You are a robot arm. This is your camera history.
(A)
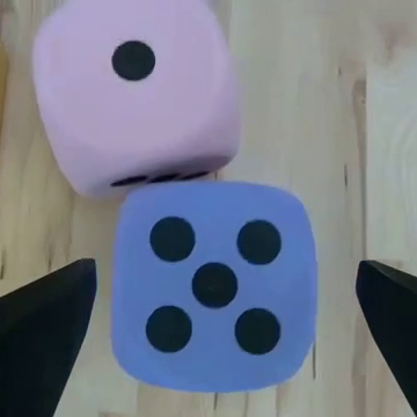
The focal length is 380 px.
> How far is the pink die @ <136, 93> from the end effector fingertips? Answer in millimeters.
81
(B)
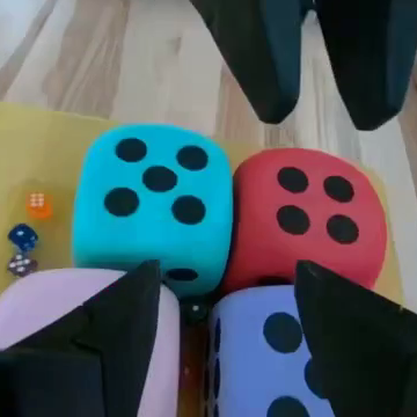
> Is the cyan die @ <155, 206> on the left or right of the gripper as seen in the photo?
left
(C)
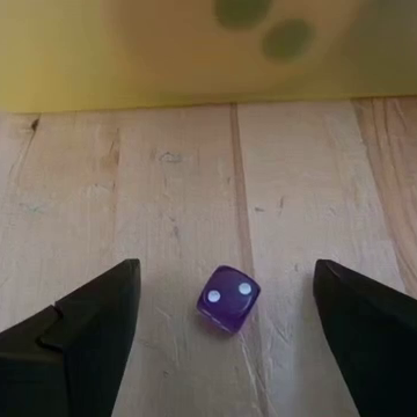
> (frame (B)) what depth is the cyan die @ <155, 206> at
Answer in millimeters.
183
